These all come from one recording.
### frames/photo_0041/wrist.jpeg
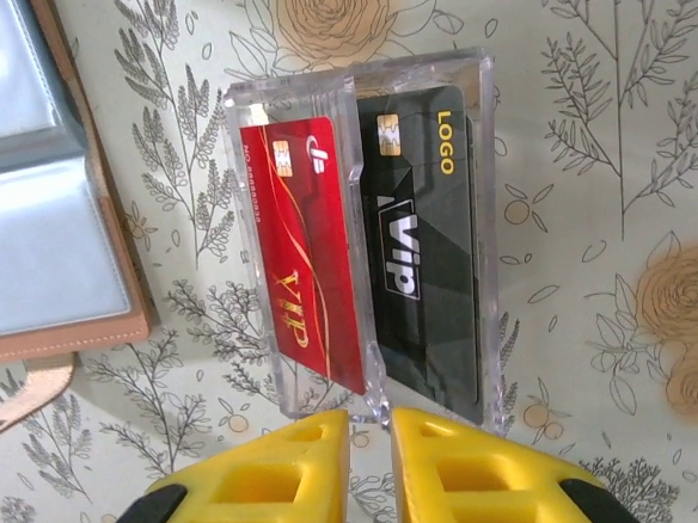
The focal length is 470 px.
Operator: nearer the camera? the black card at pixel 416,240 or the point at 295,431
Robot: the point at 295,431
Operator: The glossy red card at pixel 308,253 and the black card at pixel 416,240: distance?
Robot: about 3.7 centimetres
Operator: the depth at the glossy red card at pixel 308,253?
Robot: about 14.8 centimetres
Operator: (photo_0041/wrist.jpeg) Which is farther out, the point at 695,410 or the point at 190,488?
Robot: the point at 695,410
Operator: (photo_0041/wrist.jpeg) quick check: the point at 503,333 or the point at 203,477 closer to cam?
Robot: the point at 203,477
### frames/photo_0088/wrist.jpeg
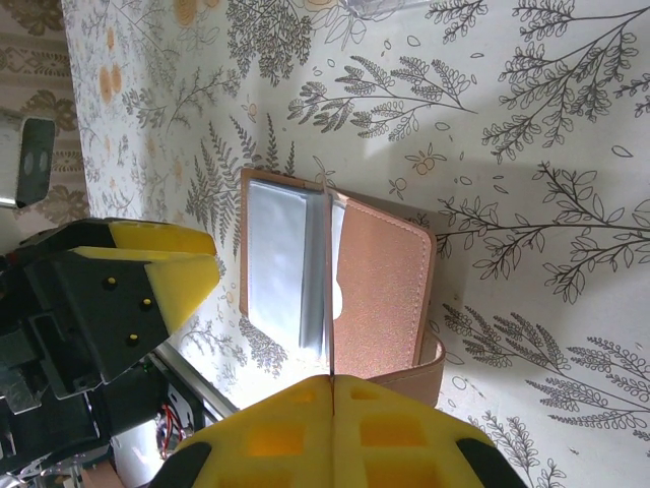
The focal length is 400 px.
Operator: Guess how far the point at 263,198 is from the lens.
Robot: about 22.3 centimetres
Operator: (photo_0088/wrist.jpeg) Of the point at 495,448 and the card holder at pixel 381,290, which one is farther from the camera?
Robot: the card holder at pixel 381,290
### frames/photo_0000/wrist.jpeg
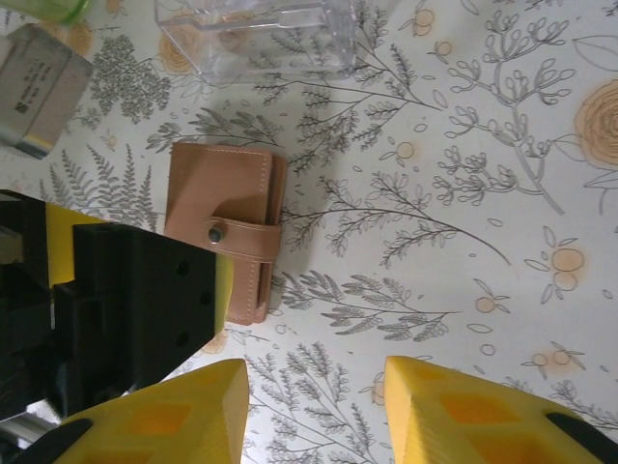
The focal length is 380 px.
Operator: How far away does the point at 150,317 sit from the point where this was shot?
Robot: about 13.1 centimetres
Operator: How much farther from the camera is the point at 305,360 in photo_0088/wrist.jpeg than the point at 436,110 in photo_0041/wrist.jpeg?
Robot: 13.8 centimetres
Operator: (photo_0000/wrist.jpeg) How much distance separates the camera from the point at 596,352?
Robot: about 17.2 centimetres
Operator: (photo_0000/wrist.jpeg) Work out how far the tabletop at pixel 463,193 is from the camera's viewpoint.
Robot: about 19.3 centimetres
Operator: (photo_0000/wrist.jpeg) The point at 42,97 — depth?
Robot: about 13.5 centimetres
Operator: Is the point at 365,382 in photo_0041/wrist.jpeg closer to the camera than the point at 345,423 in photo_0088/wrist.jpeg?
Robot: nope
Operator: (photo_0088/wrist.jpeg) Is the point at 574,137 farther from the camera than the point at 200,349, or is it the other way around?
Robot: the point at 200,349
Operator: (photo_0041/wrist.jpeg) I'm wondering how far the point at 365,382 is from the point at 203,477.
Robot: about 8.2 centimetres
